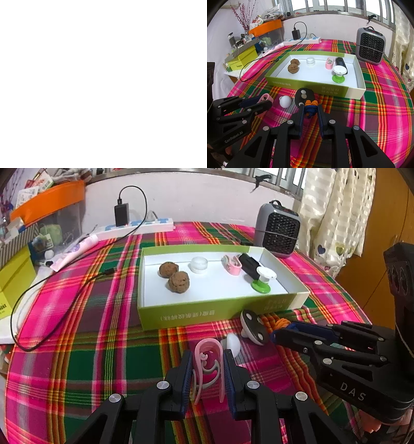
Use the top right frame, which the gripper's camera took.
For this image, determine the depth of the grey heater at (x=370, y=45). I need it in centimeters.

Around 18.5 cm.

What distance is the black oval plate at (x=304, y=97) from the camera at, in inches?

Around 5.8 in.

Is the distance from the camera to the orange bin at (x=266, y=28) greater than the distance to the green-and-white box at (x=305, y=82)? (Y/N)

Y.

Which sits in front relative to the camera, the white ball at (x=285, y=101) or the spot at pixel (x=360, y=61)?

The white ball at (x=285, y=101).

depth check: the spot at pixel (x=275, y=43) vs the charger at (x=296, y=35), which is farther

The spot at pixel (x=275, y=43).

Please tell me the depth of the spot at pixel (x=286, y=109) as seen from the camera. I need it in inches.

Around 6.2 in.

